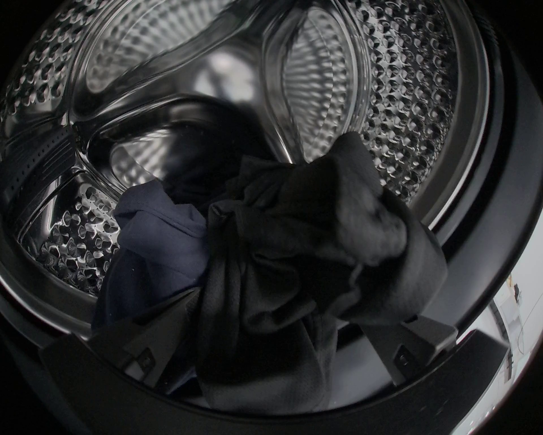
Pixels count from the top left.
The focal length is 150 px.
Is point (372,139) or is point (247,130) the farther one from the camera?
Point (372,139).
camera to point (299,153) longer than camera to point (165,134)? Reply YES or NO.
YES.
depth check: point (240,96) vs point (143,175), which is farther
Point (143,175).
Please report the distance between the lens and point (401,188). Roughly is fine.
22cm.
